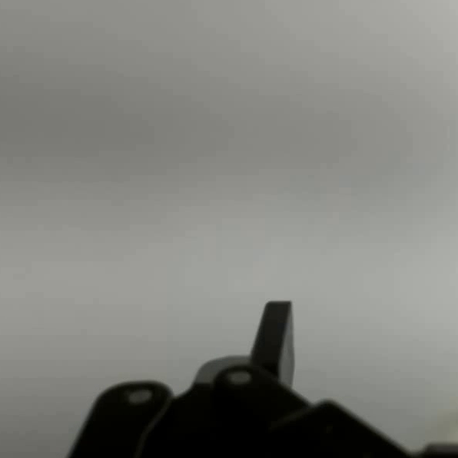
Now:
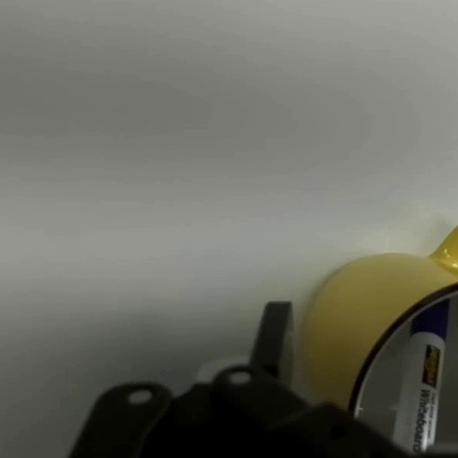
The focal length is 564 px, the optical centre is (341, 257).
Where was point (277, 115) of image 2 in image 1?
[380, 387]
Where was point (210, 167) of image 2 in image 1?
hidden
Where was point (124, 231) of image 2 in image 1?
out of view
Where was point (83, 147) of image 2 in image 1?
hidden
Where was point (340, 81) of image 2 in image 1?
[409, 351]
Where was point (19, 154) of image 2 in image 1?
out of view
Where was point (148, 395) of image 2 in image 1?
on the gripper
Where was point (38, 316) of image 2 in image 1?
out of view
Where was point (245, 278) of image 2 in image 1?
out of view
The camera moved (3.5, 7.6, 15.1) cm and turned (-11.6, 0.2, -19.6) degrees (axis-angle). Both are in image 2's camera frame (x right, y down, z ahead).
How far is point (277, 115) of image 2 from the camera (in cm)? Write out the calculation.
In image 1: (380, 387)
Lens distortion: small
Corrected for the turn = (380, 387) rotated by (11.6, -0.2, 19.6) degrees = (351, 278)
Shift in y = 278 - 115 = 163 px
Pixels from centre = 278 - 257 = 21 px
Depth = (focal length * move down - pixels from centre * move ahead) / shift = (564 * 7.6 - 21 * 15.1) / 163 = (4286.4 - 317.1) / 163 = 3969.3 / 163 = 24.4 cm
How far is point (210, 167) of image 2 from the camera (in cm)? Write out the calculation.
In image 1: hidden, so can't triangulate
Depth by eye ≈ 23.7 cm
